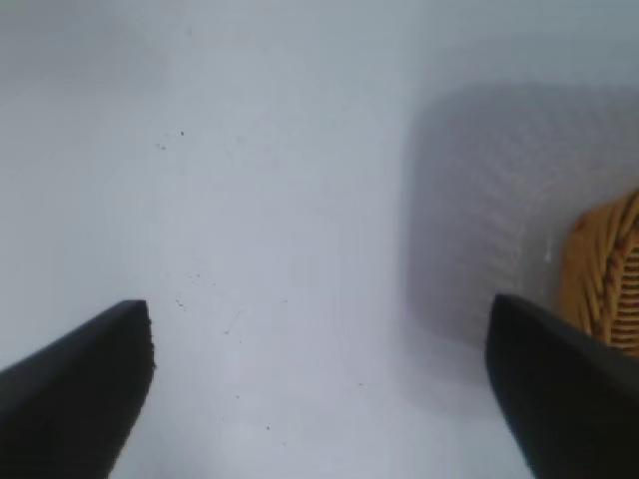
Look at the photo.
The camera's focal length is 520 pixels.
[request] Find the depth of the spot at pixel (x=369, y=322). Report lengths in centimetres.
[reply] Somewhere near 30.7 centimetres.
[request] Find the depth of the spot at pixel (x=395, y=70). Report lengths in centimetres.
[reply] Somewhere near 27.3 centimetres.
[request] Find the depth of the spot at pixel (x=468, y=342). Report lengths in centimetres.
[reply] Somewhere near 31.0 centimetres.
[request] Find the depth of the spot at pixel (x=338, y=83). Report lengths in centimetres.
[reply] Somewhere near 27.5 centimetres.
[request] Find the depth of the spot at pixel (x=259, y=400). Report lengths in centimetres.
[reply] Somewhere near 32.0 centimetres.
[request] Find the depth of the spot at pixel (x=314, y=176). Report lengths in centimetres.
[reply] Somewhere near 28.7 centimetres.
